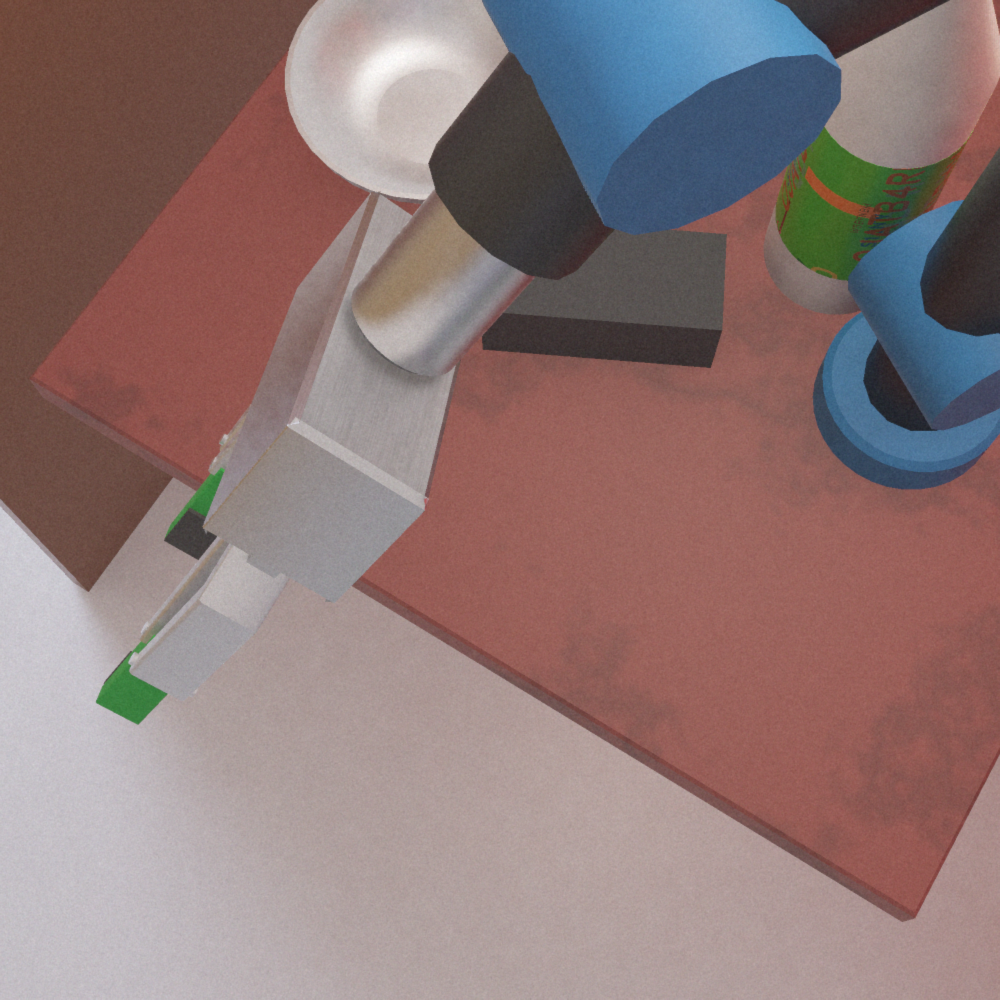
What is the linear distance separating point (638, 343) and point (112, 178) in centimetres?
57.1

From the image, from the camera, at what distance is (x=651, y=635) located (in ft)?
2.558

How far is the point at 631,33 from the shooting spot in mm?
387

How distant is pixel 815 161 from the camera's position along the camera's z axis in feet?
2.393

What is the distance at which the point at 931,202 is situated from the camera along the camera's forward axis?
74.5cm

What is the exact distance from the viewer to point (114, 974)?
1464 mm

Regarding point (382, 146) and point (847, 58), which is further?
point (382, 146)

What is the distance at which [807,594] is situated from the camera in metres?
0.787

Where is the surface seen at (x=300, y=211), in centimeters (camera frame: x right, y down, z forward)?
(-11.2, -16.2, 86.1)

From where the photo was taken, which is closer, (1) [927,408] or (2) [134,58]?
(1) [927,408]

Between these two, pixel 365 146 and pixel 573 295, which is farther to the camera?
pixel 365 146

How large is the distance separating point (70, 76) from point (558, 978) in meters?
0.920

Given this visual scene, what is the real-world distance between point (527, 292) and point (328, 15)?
21.1 cm

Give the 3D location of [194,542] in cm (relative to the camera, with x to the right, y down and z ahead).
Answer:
(-12.6, 1.7, 62.9)

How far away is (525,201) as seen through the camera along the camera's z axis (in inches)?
16.98

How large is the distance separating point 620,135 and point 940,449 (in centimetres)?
43.6

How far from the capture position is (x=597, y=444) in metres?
0.814

